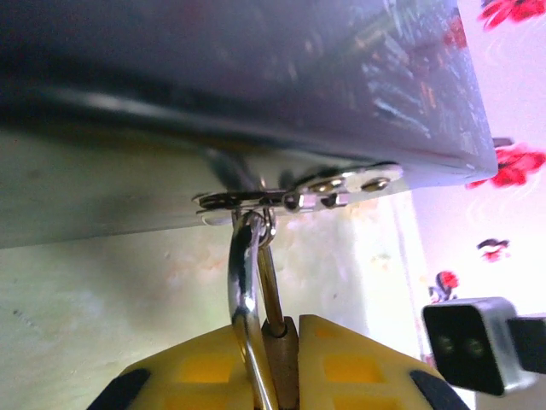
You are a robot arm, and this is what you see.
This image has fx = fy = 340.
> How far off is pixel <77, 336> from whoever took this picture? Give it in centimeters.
Around 9.7 centimeters.
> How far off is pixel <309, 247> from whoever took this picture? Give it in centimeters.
Around 22.4 centimeters.
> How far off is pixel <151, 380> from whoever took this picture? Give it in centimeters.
Around 5.8 centimeters.
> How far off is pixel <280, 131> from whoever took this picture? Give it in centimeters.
Around 4.5 centimeters.
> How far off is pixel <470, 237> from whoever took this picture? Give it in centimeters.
Around 55.5 centimeters.
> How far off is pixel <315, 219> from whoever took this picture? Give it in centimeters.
Around 24.0 centimeters.
